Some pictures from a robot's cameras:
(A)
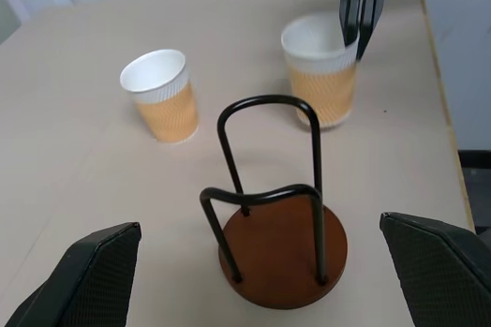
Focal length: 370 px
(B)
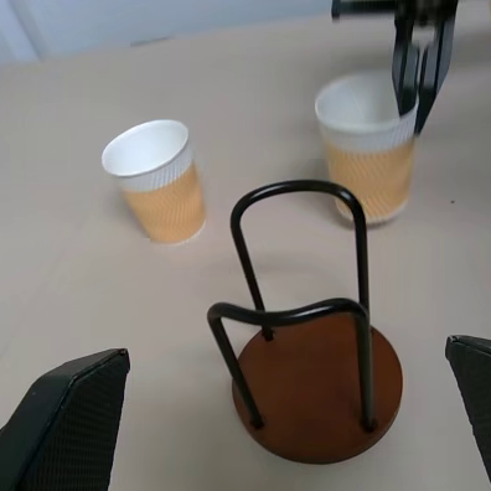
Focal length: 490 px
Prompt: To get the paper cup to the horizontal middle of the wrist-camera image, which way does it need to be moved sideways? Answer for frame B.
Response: right

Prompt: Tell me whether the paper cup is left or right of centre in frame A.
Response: left

